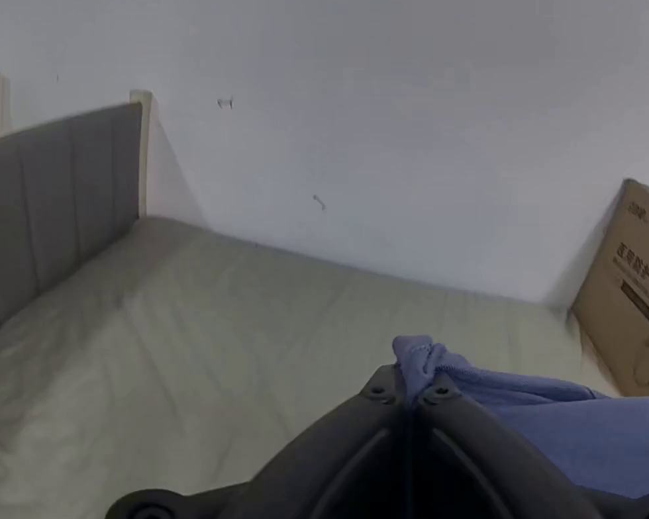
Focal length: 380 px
* **which nearer the point at column 441, row 406 or the point at column 151, row 4:** the point at column 441, row 406
* **the point at column 312, row 188-the point at column 467, row 330 closer to camera:** the point at column 467, row 330
* **the point at column 467, row 330 to the point at column 151, row 4 dist:** 52.4 inches
* **measured depth of the point at column 260, row 164:** 42.7 inches
* **the point at column 435, row 179 depth from viewpoint:** 40.0 inches
* **estimated depth of the point at column 579, row 330:** 39.0 inches
